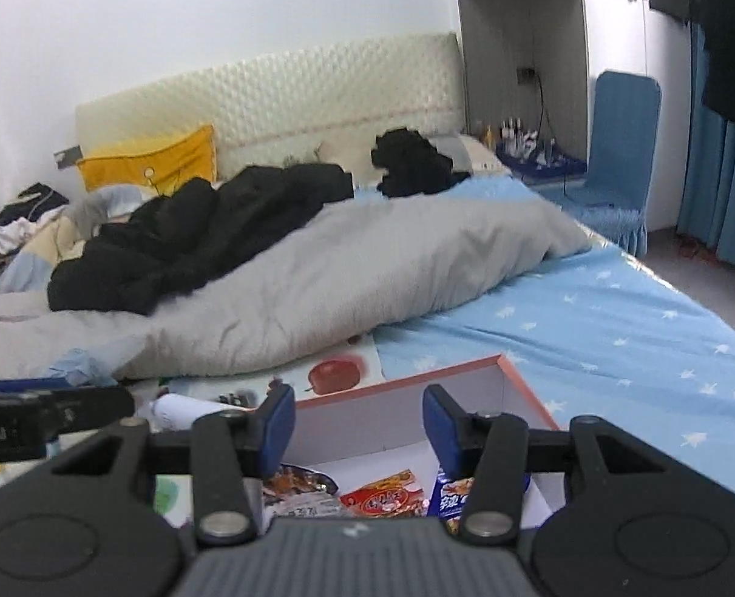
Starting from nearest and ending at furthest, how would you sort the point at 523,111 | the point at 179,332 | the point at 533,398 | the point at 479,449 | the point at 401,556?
the point at 401,556 < the point at 479,449 < the point at 533,398 < the point at 179,332 < the point at 523,111

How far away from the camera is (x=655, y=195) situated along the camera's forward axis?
195.8 cm

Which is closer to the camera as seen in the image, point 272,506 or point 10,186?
point 272,506

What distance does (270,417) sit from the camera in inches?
4.10

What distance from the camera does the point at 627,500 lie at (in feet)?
0.18

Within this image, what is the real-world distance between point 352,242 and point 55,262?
1.07m

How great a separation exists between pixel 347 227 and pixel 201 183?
0.38 metres

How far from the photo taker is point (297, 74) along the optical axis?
179.9 cm

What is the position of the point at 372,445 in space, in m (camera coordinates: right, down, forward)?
(0.008, 0.191, 0.567)

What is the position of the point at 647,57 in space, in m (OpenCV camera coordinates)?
(1.308, -1.100, 1.568)

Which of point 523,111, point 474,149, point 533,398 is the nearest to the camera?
point 533,398

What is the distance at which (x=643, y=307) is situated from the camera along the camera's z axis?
2.489 feet

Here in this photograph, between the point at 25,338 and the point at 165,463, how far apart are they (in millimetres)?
966

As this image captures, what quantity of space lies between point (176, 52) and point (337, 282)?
1649 millimetres

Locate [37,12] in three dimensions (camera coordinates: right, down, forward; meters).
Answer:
(-1.616, -1.405, 1.423)

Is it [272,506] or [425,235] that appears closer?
[272,506]

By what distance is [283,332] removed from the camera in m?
0.74

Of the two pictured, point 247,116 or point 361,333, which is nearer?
point 361,333

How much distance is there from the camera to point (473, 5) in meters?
1.75

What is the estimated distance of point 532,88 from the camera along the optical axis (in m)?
1.97

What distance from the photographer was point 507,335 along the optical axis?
73.5cm

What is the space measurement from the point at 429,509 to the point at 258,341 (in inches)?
16.00

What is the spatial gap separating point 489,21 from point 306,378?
192.7 centimetres
